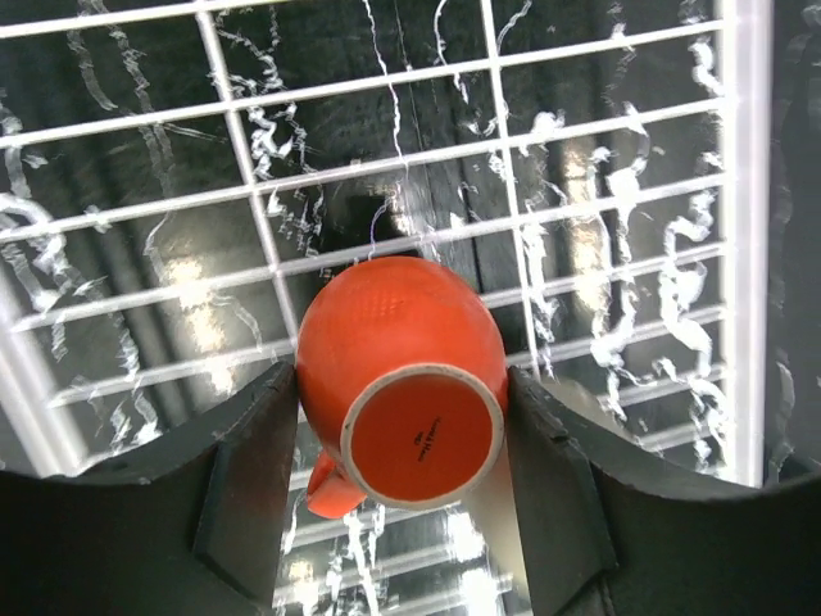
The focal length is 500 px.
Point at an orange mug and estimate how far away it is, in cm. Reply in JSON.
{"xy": [403, 368], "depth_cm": 11.1}
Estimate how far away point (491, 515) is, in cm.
16.3
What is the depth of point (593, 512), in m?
0.080
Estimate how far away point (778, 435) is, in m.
0.285
